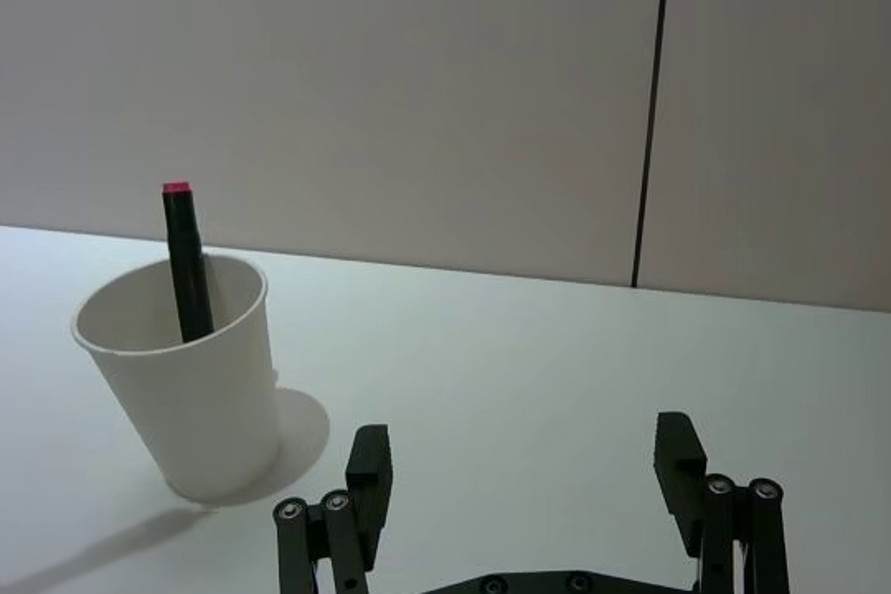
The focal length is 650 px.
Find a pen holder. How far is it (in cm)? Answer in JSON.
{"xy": [197, 400], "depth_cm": 30.9}
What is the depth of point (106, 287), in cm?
32.9
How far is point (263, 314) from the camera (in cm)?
32.5
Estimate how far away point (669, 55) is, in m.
0.432
